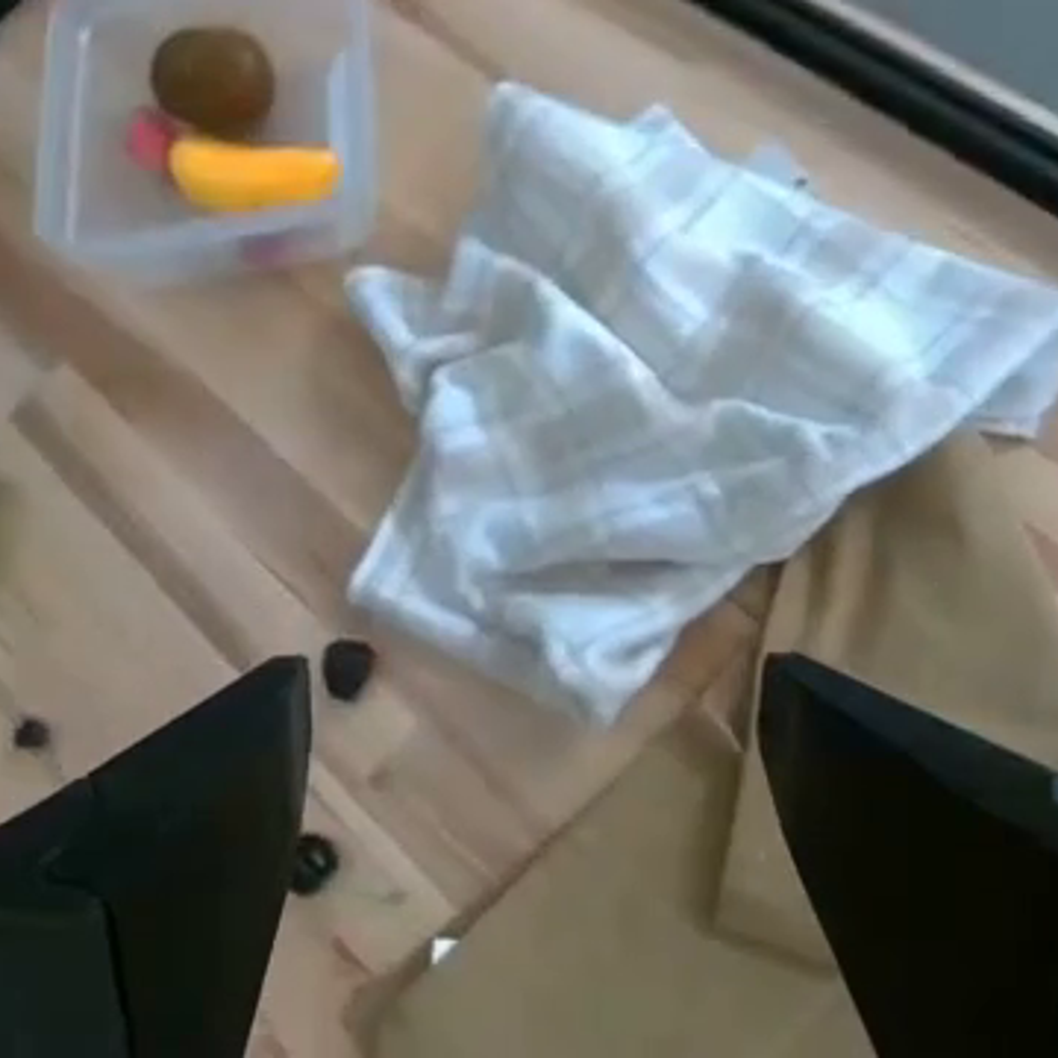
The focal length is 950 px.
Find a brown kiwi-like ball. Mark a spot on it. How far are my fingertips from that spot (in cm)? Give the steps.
Where the fingertips would meet: at (549, 691), depth ≈ 10.9 cm
Brown kiwi-like ball: at (213, 69), depth ≈ 48.9 cm
Forward = object depth - fingertip depth = 48.9 - 10.9 = 38.0 cm
Right of the fingertips ≈ -13.7 cm
Down from the fingertips ≈ -25.6 cm
Distance = sqrt(forward^2 + right^2 + down^2) = sqrt(38.0^2 + (-13.7)^2 + (-25.6)^2) = 47.8 cm
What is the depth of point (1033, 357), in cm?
38.8
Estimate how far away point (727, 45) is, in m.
0.48
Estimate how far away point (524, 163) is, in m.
0.42
